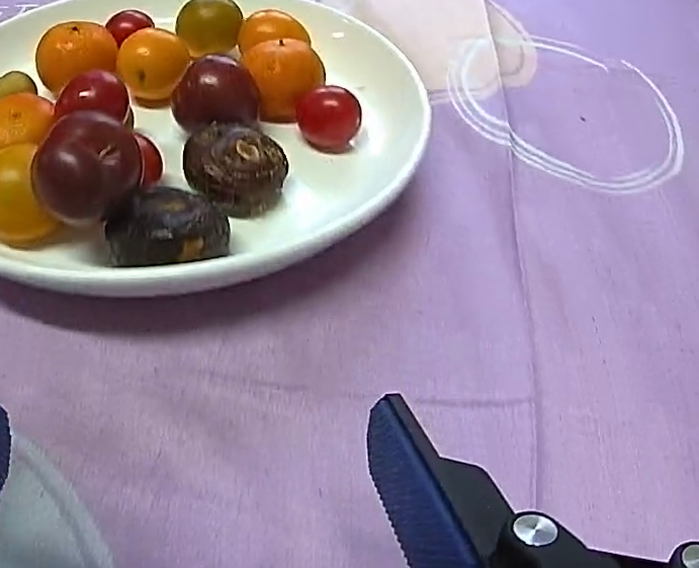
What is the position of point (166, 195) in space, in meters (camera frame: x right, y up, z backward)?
(-0.065, 0.032, -0.215)

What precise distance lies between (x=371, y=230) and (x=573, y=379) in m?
0.10

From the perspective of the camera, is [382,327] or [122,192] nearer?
[122,192]

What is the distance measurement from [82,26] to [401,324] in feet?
0.72

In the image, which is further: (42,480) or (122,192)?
(122,192)

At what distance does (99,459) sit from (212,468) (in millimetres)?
36

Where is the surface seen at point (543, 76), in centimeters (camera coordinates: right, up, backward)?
(12.3, 12.0, -35.3)

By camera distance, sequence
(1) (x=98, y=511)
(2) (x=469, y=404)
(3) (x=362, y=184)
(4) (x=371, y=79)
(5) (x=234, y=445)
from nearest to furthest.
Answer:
(1) (x=98, y=511)
(5) (x=234, y=445)
(2) (x=469, y=404)
(3) (x=362, y=184)
(4) (x=371, y=79)

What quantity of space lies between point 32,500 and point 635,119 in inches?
13.91

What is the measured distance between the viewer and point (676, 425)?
8.26 inches

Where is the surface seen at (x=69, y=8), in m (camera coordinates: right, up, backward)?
(-0.164, 0.169, -0.325)

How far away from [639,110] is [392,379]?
9.65 inches

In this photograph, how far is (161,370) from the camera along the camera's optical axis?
20.6cm

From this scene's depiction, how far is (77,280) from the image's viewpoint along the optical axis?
7.13 inches

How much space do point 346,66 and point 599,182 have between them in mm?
147

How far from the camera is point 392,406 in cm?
11.7

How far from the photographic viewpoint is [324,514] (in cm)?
18.1

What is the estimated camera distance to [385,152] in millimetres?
274

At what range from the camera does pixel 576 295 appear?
24.7cm

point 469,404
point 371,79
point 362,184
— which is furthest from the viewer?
point 371,79

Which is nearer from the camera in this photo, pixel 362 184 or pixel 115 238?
pixel 115 238

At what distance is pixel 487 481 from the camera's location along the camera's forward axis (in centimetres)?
9.7

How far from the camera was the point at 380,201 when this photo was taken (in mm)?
223
